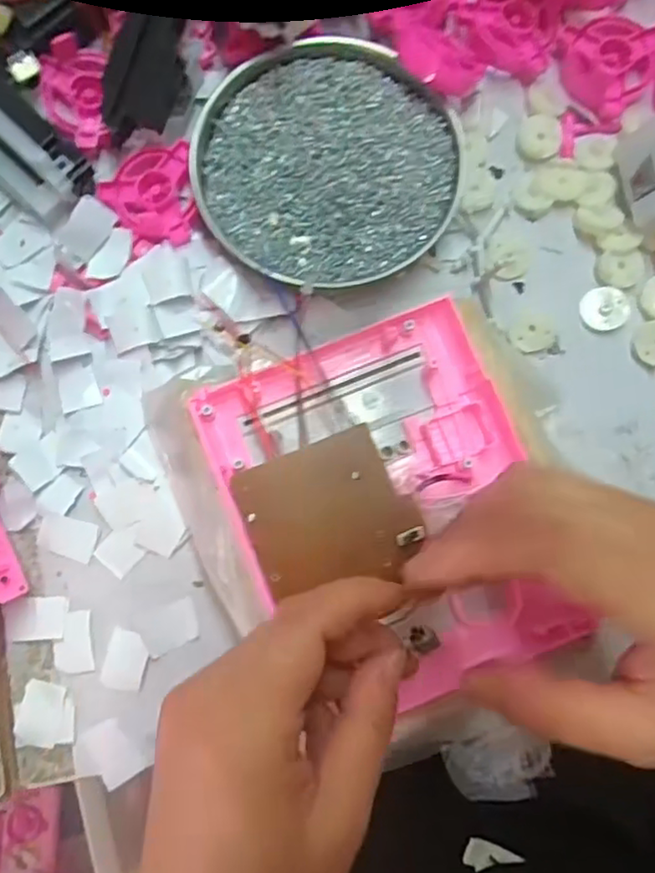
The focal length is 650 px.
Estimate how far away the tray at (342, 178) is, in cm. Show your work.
Opposite edges: (188, 165), (462, 165)
Actual span ≈ 14.4 cm
Apparent span = 462 − 188 = 274 px
Depth = focal length × actual span ÷ apparent span = 650 × 14.4 ÷ 274 = 34.2 cm
